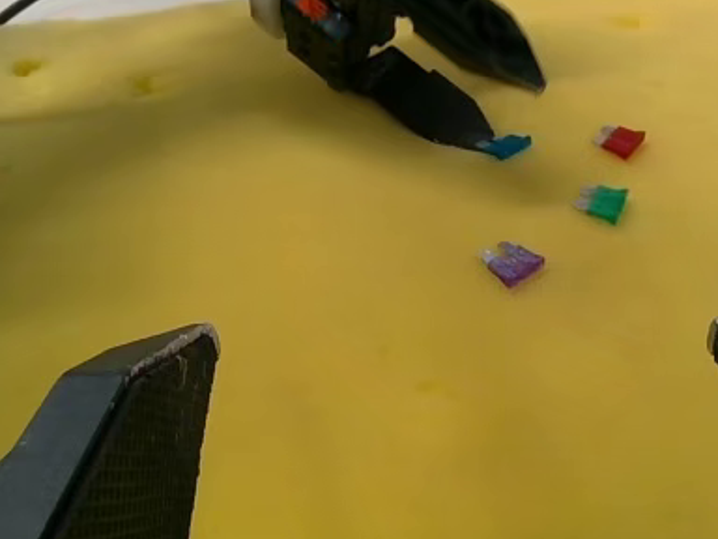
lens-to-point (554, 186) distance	304 mm
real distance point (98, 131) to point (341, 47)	110 mm
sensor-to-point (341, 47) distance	306 mm
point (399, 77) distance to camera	343 mm
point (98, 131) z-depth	323 mm
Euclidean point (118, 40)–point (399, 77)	144 mm
